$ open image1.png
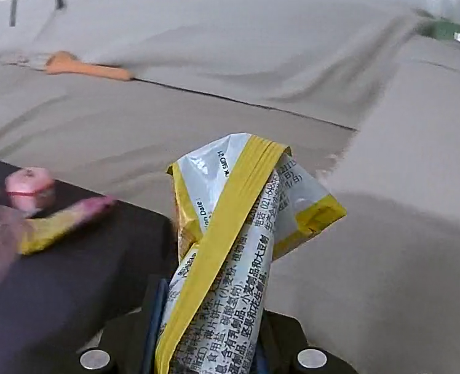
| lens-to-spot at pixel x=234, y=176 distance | 4.6in |
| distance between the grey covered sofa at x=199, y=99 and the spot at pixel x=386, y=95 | 21.1in |
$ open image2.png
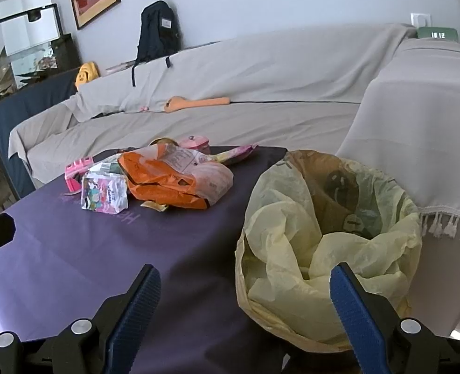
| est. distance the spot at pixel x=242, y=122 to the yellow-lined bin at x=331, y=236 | 25.8in |
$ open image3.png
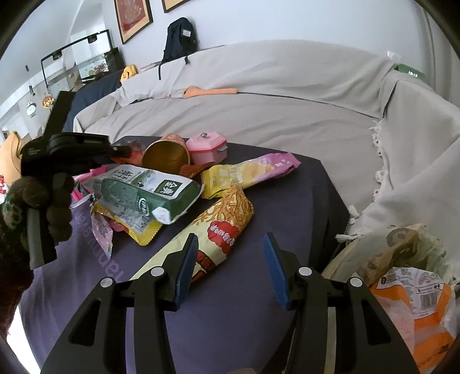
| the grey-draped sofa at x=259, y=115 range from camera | 19.6in |
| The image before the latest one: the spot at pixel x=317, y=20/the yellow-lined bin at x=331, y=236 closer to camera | The yellow-lined bin at x=331, y=236 |
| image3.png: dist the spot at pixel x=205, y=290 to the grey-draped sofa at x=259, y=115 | 19.5in |
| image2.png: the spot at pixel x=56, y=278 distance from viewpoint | 12.2in |
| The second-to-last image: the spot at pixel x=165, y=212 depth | 16.2in |
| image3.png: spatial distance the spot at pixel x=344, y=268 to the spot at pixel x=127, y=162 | 12.0in |
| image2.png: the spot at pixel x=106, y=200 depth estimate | 17.6in |
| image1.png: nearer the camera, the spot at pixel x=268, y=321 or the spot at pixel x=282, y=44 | The spot at pixel x=268, y=321 |
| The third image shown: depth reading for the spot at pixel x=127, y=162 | 9.3in |
